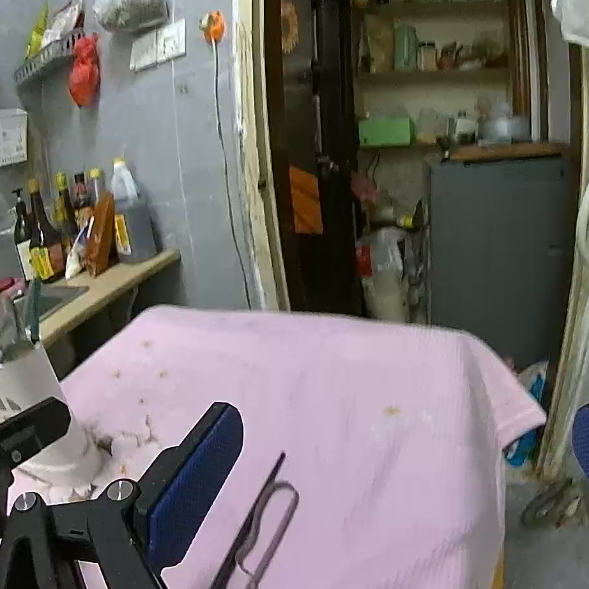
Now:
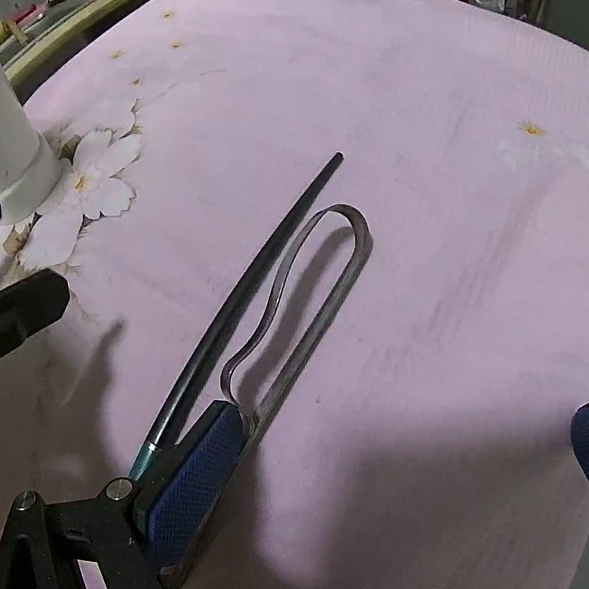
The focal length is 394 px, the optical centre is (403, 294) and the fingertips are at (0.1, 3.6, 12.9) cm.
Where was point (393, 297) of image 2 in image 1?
[320, 521]
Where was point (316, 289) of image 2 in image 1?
[274, 522]
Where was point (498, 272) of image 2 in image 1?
[375, 497]
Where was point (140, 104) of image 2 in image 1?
[150, 419]
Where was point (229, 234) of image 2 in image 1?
[230, 502]
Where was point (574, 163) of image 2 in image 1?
[419, 424]
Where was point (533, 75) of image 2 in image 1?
[387, 371]
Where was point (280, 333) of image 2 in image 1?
[261, 543]
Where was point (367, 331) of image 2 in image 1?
[303, 538]
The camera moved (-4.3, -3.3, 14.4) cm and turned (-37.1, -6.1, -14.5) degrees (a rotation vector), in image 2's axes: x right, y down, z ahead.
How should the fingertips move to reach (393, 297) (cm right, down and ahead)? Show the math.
Match in image 1: (320, 521)
Lens distortion: too large to triangulate
Estimated depth: about 14.1 cm
Right of the camera = (x - centre x) * depth / focal length = (393 - 403) * 14.1 / 394 = -0.4 cm
Down from the camera = (y - centre y) * depth / focal length = (297 - 294) * 14.1 / 394 = 0.1 cm
From the fingertips = (right, down, depth) - fingertips = (-0.4, 0.1, 14.1) - (0.1, 3.6, 12.9) = (-0.5, -3.5, 1.2) cm
If I closed now, would that point be between the fingertips? no
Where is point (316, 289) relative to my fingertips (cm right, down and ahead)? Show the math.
Match in image 1: (274, 522)
Lens distortion: too large to triangulate
Estimated depth: about 14.1 cm
Right of the camera = (x - centre x) * depth / focal length = (316 - 403) * 14.1 / 394 = -3.1 cm
Down from the camera = (y - centre y) * depth / focal length = (289 - 294) * 14.1 / 394 = -0.2 cm
From the fingertips = (right, down, depth) - fingertips = (-3.1, -0.2, 14.1) - (0.1, 3.6, 12.9) = (-3.2, -3.8, 1.2) cm
If I closed now, would that point be between the fingertips? no
